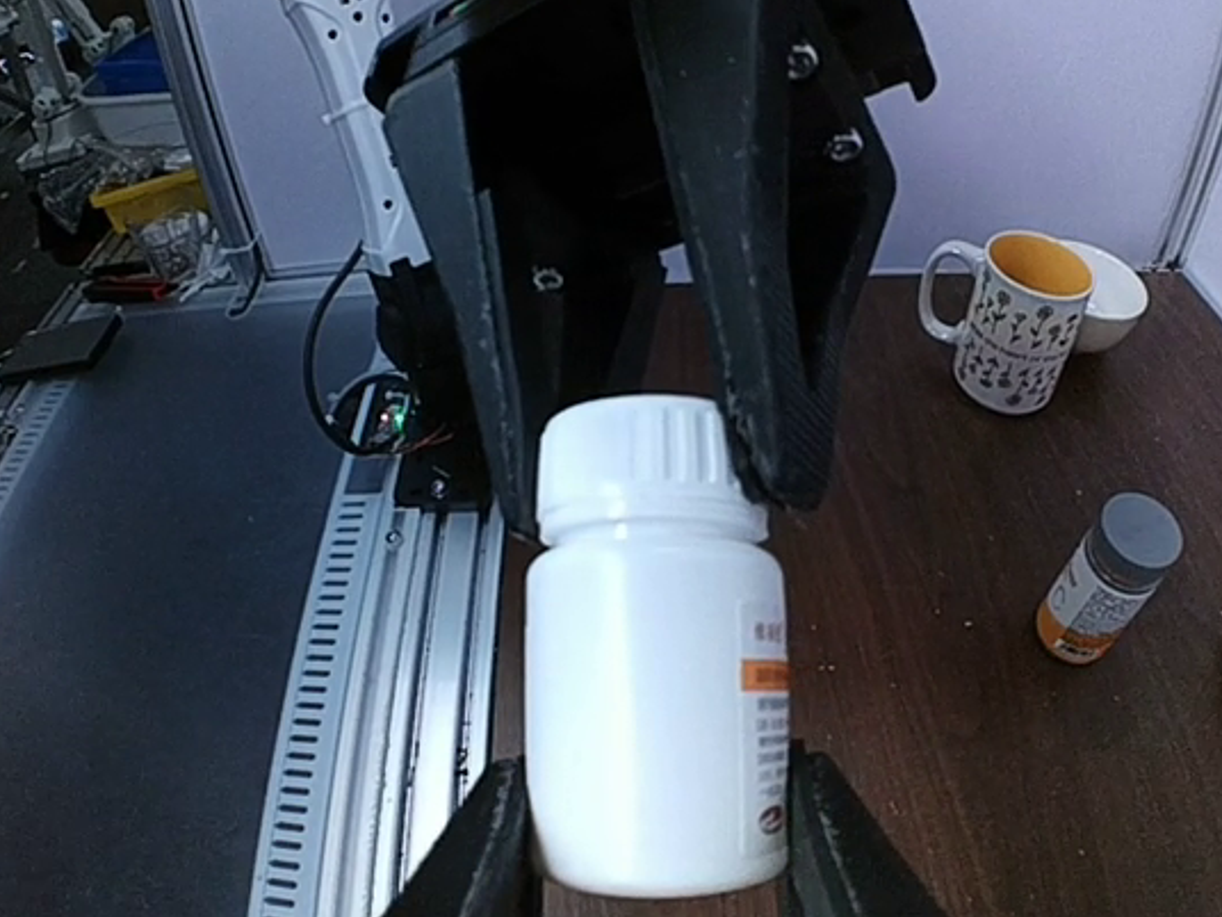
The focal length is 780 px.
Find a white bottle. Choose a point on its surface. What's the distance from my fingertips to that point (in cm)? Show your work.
Where the fingertips would meet: at (660, 791), depth ~ 9.2 cm
White bottle: at (653, 617), depth ~ 8.0 cm
Forward = object depth - fingertip depth = 8.0 - 9.2 = -1.2 cm
Right of the fingertips ~ -0.1 cm
Down from the fingertips ~ -2.9 cm
Straight-line distance = sqrt(forward**2 + right**2 + down**2) = sqrt((-1.2)**2 + (-0.1)**2 + (-2.9)**2) = 3.1 cm
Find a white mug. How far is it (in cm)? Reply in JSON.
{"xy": [1013, 338], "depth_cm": 51.5}
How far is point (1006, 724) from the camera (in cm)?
38.3
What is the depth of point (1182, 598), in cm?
42.9
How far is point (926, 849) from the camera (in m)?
0.334
